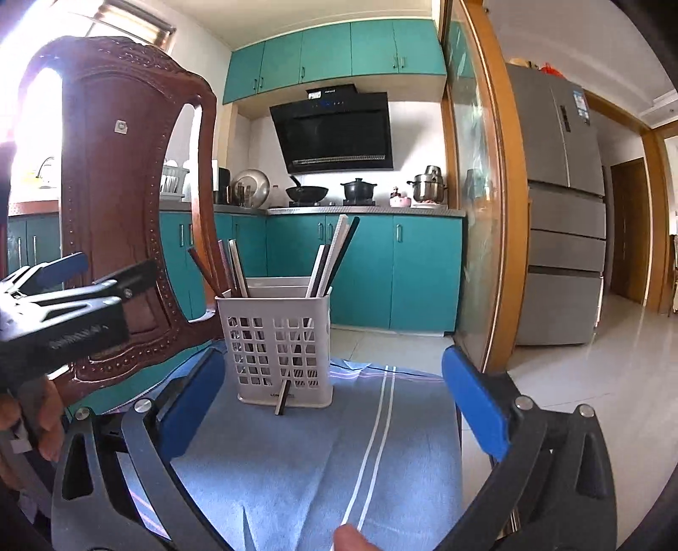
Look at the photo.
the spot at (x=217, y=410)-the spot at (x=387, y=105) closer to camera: spot at (x=217, y=410)
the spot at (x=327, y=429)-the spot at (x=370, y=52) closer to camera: spot at (x=327, y=429)
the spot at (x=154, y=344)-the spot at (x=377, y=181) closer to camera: spot at (x=154, y=344)
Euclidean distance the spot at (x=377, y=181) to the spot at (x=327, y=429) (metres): 1.93
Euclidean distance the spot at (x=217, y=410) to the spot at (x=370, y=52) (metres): 2.13
